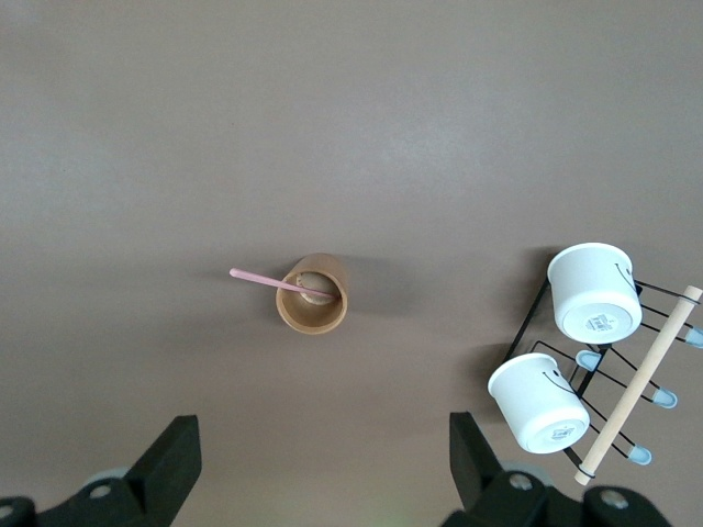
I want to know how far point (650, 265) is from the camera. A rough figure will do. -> 60 cm
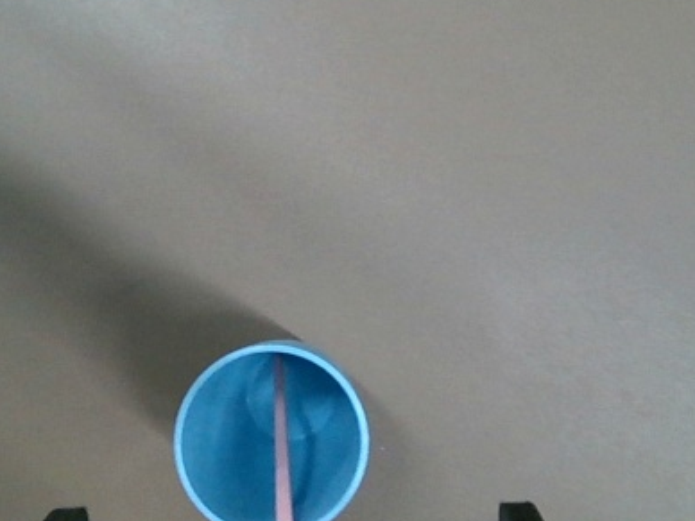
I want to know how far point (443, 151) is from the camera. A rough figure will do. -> 38 cm
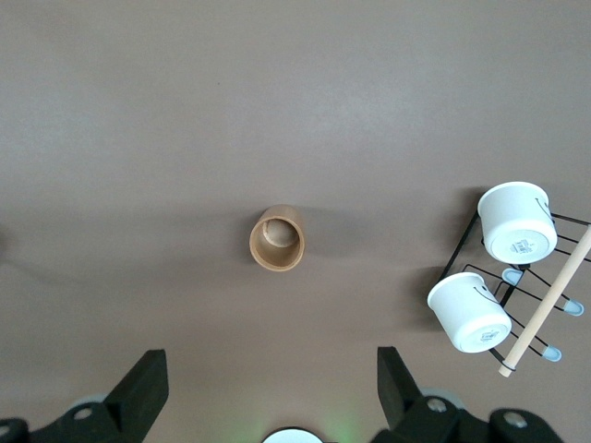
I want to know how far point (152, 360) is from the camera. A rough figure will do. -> 14 cm
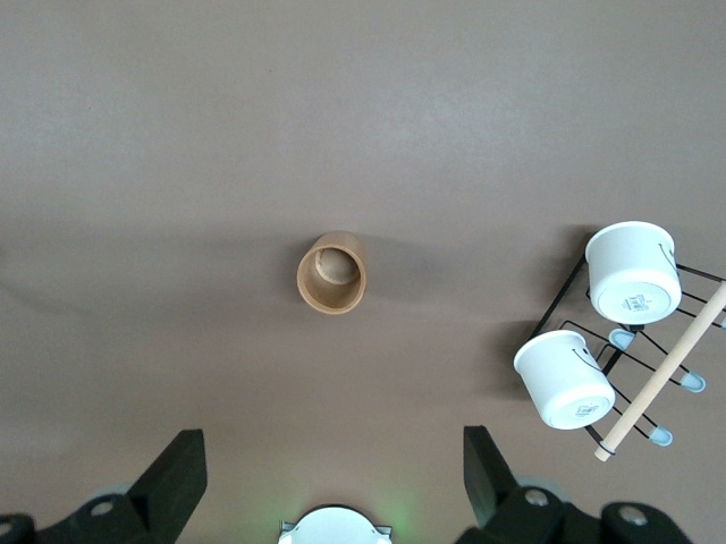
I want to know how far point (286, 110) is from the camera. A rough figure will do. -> 57 cm
